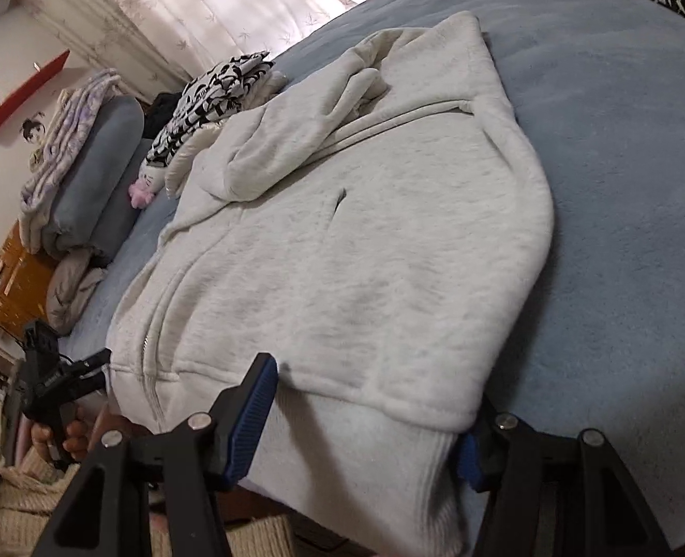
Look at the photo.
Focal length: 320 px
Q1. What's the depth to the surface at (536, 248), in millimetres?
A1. 100

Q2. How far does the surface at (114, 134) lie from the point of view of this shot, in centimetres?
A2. 85.9

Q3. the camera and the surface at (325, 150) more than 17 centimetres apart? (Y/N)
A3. Y

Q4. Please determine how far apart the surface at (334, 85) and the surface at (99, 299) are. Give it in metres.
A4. 0.870

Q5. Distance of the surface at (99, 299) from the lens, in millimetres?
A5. 725

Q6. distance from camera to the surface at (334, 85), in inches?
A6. 11.0

